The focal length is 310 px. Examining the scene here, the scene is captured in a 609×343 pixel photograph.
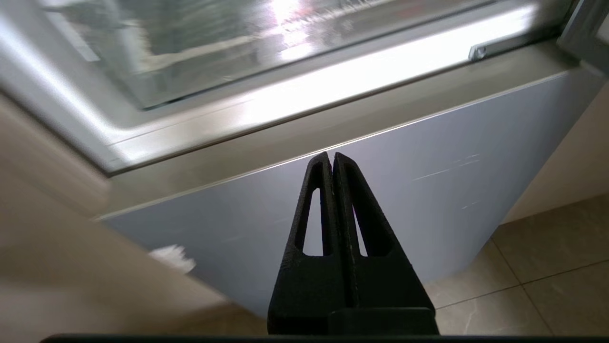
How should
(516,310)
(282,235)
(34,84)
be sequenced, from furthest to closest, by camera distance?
1. (516,310)
2. (282,235)
3. (34,84)

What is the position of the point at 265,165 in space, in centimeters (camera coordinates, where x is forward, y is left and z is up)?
(34.1, 4.2, 0.9)

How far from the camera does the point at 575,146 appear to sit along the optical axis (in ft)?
2.068

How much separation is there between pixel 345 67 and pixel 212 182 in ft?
0.636

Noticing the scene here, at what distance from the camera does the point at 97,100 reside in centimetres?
32.4

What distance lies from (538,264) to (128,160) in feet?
3.617

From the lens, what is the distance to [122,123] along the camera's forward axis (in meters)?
0.345

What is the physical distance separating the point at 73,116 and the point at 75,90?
0.098 ft

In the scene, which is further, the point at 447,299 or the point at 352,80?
the point at 447,299

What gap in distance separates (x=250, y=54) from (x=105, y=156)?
20.9 centimetres

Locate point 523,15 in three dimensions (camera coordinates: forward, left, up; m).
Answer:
(0.339, -0.242, 0.174)

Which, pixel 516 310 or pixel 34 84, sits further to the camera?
pixel 516 310

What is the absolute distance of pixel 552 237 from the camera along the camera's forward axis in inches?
37.39

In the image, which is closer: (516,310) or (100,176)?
(100,176)

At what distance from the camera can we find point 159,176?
358mm

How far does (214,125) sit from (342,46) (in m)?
0.172

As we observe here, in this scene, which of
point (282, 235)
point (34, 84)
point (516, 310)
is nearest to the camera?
point (34, 84)

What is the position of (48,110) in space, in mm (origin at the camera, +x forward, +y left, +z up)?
(309, 254, 62)

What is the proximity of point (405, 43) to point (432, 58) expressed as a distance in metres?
0.040

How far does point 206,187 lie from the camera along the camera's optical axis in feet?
1.126

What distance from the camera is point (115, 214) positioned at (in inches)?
13.73

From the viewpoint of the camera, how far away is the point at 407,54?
13.68 inches

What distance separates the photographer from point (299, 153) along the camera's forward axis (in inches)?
13.36
